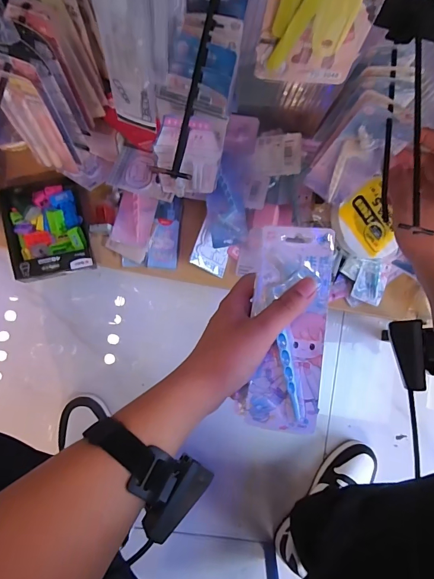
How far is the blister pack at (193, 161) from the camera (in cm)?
42.8
